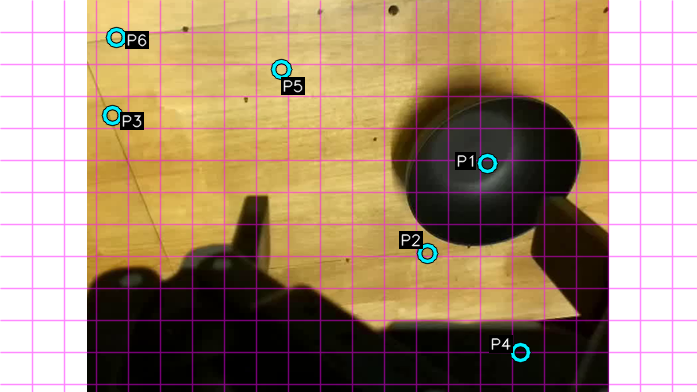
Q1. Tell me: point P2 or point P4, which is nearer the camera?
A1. That would be point P4.

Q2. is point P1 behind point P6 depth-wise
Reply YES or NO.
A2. YES

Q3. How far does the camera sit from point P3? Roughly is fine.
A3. Its depth is about 20 in.

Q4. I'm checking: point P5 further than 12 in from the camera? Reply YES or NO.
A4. YES

